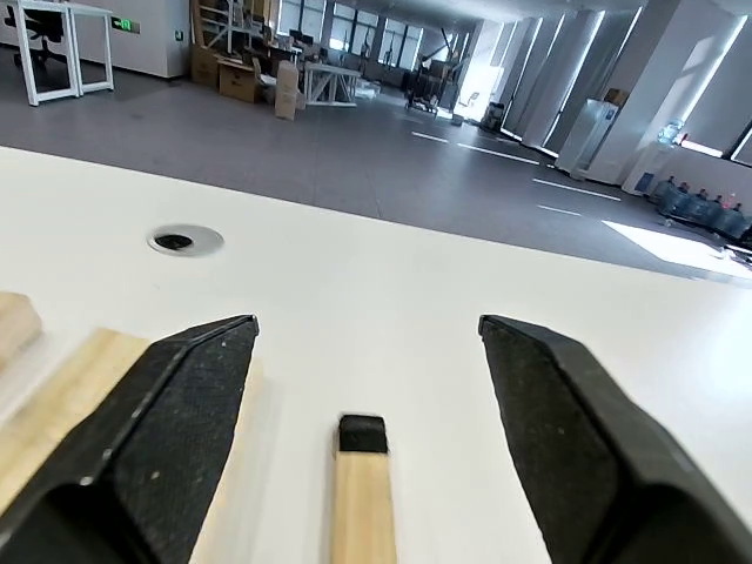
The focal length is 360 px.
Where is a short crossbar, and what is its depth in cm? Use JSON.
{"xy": [362, 507], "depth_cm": 15.6}
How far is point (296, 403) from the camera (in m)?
0.20
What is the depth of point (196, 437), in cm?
6.9
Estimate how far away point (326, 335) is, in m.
0.25
